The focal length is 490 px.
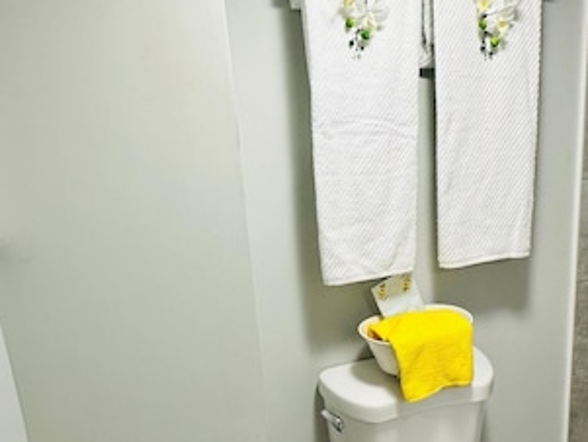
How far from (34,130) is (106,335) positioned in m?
0.33

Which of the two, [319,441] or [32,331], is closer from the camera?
[32,331]

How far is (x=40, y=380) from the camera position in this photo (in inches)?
31.6

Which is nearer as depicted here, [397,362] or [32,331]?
[32,331]

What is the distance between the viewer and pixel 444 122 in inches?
42.9

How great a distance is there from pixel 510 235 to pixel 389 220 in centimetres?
33

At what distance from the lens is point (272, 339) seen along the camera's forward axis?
3.84ft

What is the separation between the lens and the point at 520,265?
4.22 feet

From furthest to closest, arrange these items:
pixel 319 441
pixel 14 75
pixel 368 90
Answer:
pixel 319 441 → pixel 368 90 → pixel 14 75

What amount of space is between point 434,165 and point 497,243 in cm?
24

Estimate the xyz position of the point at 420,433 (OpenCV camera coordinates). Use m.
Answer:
(0.30, 0.49, 1.10)

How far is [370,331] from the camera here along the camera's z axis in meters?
1.13

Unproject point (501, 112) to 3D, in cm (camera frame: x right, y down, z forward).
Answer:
(47, -24, 111)

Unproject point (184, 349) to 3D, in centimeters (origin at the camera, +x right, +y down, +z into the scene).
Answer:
(-18, 22, 83)

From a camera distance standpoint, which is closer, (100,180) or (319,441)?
(100,180)

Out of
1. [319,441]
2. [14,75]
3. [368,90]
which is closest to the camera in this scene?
[14,75]

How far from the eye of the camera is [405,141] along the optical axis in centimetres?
106

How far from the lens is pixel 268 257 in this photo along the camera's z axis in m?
1.14

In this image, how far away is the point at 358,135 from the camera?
1.03m

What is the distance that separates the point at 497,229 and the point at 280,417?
70 cm

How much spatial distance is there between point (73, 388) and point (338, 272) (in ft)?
1.82

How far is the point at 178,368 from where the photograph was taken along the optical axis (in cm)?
84

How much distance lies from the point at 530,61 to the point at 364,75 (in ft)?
1.31
